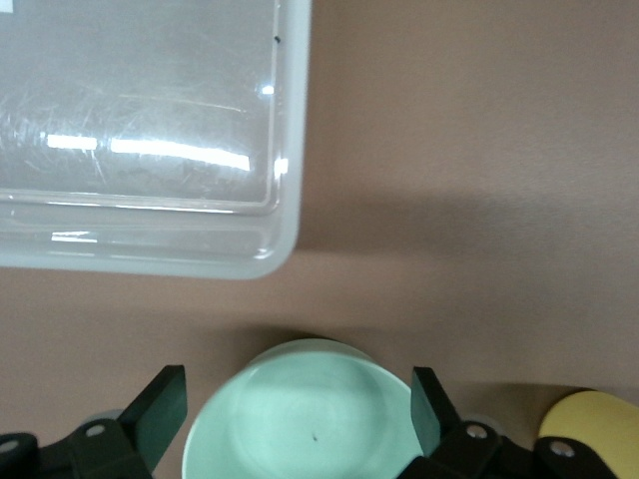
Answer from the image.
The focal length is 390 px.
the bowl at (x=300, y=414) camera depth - 0.214 m
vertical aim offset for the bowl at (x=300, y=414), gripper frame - down: 0.037 m
